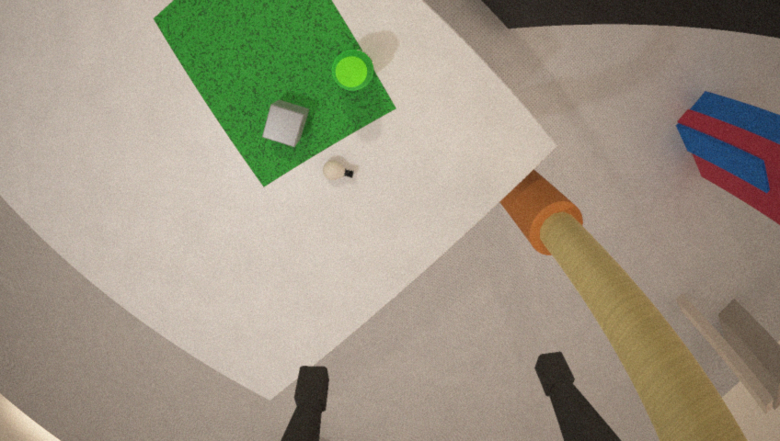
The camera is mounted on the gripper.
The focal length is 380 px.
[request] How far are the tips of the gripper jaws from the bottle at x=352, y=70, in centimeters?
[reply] 28.9 cm.
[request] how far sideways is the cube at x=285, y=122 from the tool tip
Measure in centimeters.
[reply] 12.6 cm to the left.
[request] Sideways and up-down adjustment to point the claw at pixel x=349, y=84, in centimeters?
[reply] 4.8 cm to the left / 7.1 cm up.
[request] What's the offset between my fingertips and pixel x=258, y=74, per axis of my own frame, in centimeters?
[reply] 16.6 cm to the left / 8.1 cm up / 36.7 cm forward.
